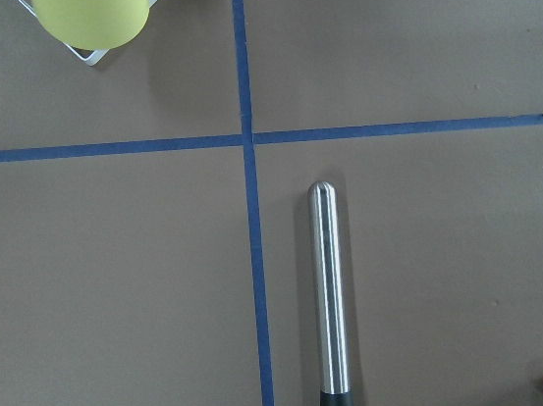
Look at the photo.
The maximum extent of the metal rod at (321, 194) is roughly 17.3 centimetres.
